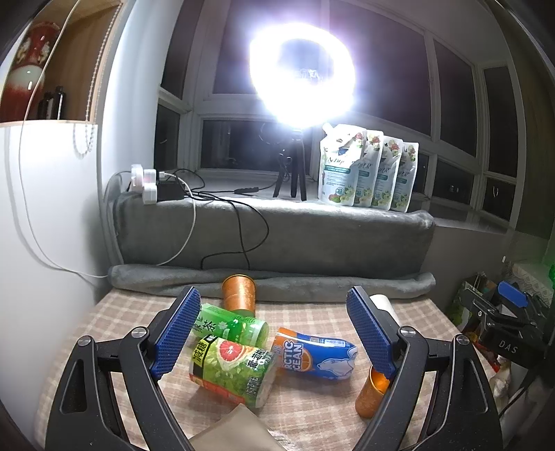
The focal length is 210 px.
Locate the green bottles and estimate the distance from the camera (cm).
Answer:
(232, 364), 21.5 cm

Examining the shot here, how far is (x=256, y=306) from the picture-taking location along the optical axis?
0.45 meters

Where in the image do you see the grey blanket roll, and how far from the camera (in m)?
(278,284), 0.455 m

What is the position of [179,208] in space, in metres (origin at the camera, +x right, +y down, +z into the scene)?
(-0.207, -0.049, 0.433)

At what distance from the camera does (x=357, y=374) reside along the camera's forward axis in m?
0.28

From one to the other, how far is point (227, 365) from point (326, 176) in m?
0.52

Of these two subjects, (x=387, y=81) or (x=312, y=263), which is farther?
(x=387, y=81)

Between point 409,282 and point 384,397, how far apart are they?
0.54 m

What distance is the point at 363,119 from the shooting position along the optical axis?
1106 mm

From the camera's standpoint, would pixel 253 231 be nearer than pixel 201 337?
No

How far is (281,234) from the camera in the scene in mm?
463

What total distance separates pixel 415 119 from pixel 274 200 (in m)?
1.40

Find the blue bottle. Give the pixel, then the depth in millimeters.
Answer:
(314, 354), 264 millimeters

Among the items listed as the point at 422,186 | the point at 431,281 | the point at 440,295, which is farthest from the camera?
the point at 422,186

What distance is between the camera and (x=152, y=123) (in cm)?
61.8

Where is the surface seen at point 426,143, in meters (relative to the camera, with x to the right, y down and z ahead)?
(1.092, -0.620, 1.143)

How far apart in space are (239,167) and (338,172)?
2.620ft

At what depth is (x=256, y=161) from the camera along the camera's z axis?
3.985 ft

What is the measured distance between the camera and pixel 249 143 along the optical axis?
117.4 centimetres

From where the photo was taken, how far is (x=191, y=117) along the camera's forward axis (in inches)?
40.06
